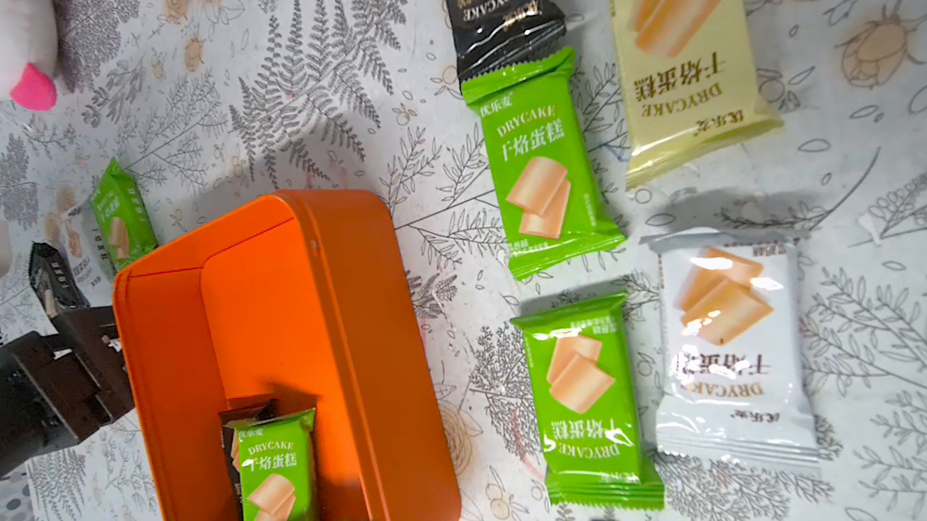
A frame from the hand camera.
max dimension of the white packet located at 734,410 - 8.0 centimeters.
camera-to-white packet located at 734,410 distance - 18.3 centimeters.
